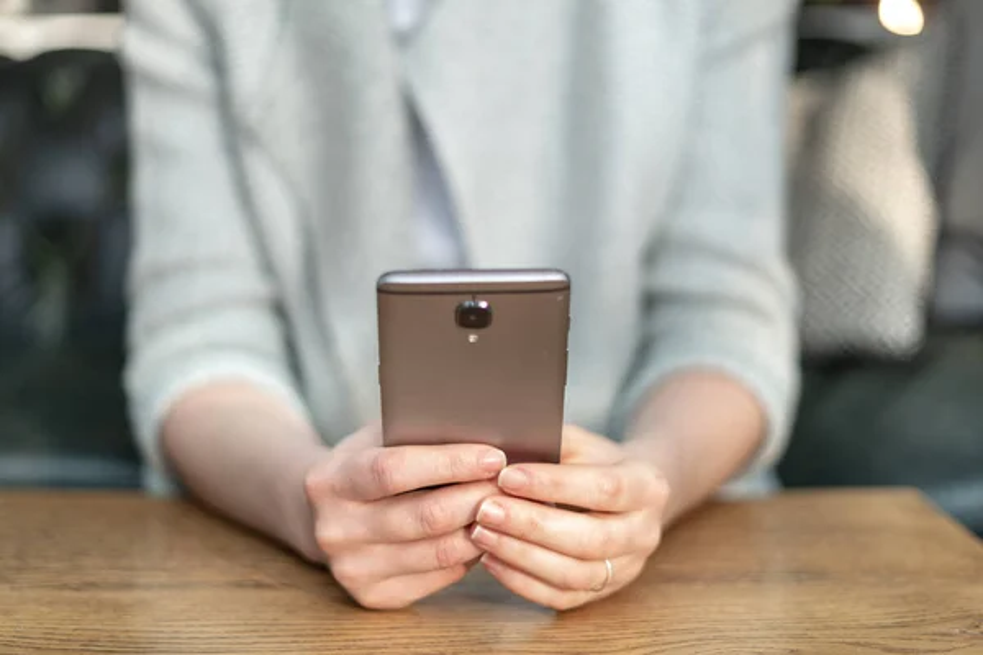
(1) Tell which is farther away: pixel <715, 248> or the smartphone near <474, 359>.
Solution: Pixel <715, 248>
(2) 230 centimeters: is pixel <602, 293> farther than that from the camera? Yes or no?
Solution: No
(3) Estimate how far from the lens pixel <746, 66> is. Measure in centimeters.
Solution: ~98.2 centimeters
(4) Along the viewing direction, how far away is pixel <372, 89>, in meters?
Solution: ~0.953 meters
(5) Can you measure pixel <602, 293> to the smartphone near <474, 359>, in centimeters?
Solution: ~28.9 centimeters
